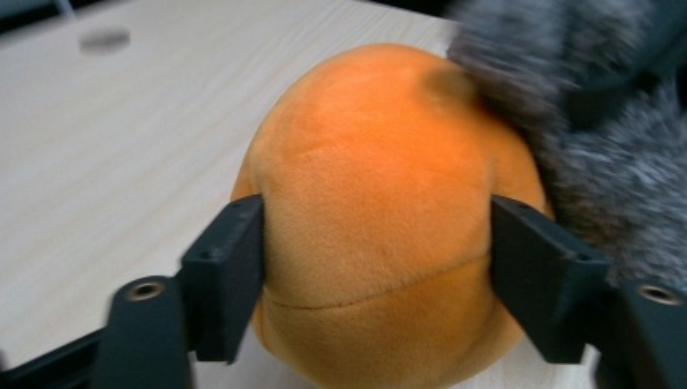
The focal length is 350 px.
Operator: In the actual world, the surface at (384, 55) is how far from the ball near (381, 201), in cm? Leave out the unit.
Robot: 4.5
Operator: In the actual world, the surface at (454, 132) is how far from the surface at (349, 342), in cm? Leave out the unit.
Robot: 5.6
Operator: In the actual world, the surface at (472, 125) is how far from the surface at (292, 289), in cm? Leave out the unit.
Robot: 6.0
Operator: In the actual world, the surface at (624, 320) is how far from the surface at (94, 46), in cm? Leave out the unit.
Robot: 46.5
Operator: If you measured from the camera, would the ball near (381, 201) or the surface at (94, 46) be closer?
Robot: ball near (381, 201)
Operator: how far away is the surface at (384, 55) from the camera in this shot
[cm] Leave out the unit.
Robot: 9.8
